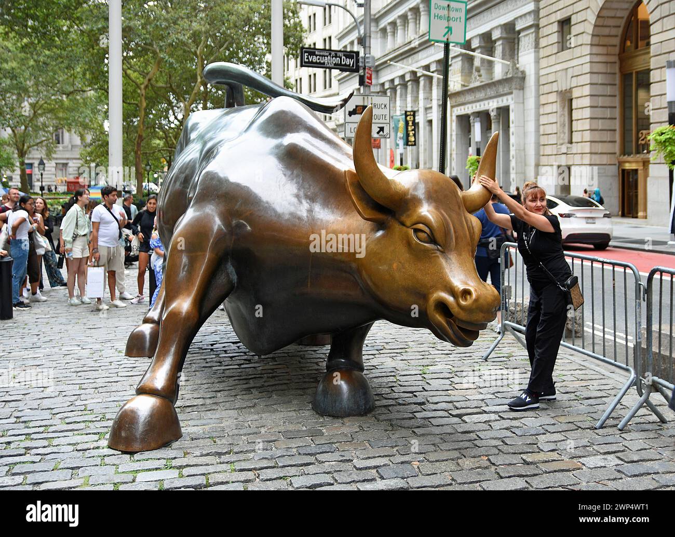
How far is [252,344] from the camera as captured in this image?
19.2 feet

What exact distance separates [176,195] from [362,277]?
2.59 m

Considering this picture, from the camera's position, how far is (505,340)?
9133 millimetres

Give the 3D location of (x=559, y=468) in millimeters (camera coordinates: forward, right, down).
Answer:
(4715, 1422, 1281)

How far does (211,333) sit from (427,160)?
163 ft

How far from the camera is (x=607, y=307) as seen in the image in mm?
10742

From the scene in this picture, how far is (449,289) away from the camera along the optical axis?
181 inches

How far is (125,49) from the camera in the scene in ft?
104

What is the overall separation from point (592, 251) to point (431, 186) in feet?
57.9

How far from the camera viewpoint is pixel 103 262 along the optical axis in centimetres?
1211

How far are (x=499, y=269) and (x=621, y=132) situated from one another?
2674 cm

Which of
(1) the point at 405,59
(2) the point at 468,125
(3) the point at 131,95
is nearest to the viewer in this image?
(3) the point at 131,95

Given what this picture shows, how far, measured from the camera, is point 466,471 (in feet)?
15.2

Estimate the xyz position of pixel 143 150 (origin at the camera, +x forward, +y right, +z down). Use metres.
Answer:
(50.38, -13.31, -8.07)

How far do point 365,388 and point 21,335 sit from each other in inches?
218

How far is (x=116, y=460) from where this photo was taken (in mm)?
4801

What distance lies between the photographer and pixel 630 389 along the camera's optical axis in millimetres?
6727

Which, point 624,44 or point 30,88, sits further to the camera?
point 30,88

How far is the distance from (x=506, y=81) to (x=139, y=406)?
38.3 meters

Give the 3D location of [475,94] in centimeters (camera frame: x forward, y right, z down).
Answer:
(4397, 824, -1042)

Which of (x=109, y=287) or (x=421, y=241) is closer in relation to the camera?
(x=421, y=241)

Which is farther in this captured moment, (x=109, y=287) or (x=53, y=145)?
(x=53, y=145)

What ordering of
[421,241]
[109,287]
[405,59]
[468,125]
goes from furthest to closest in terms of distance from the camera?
[405,59] > [468,125] > [109,287] > [421,241]
